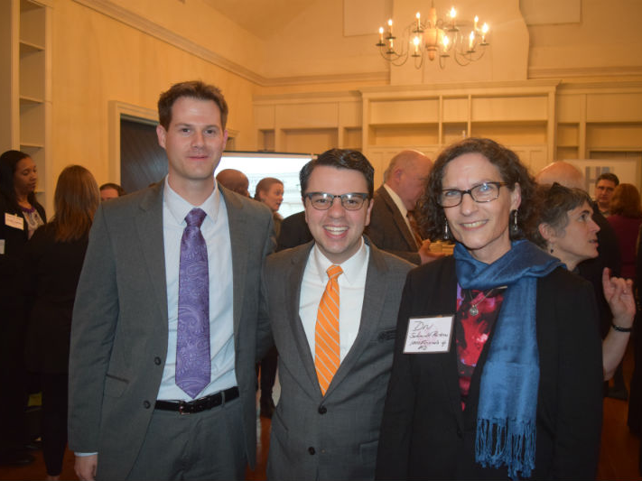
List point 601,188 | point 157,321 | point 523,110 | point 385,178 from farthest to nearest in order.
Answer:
point 523,110 → point 601,188 → point 385,178 → point 157,321

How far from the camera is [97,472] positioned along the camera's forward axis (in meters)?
1.66

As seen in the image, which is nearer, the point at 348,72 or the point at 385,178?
the point at 385,178

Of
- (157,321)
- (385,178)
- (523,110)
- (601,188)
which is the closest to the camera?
(157,321)

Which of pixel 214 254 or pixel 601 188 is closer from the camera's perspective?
pixel 214 254

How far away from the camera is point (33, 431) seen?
344 cm

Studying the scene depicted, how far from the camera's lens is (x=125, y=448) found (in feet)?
5.19

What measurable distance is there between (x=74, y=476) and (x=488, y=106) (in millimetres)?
7226

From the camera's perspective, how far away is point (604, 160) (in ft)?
23.3

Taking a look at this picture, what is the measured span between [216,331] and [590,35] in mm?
8383

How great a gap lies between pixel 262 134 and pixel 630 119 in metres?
5.78

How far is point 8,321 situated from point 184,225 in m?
2.20

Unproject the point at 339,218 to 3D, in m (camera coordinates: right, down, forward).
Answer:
(0.06, -0.07, 1.60)

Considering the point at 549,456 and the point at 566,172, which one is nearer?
the point at 549,456

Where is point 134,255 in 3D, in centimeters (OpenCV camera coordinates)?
(-60, 5, 163)

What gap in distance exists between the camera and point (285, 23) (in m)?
8.94

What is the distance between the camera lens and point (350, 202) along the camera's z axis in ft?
5.37

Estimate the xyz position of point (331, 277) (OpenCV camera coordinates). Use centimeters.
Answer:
(3, 12, 162)

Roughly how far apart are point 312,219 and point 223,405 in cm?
67

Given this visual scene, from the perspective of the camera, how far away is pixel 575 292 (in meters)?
1.31

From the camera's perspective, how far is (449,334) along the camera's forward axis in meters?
1.38

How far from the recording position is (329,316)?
157cm

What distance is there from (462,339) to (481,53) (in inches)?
293
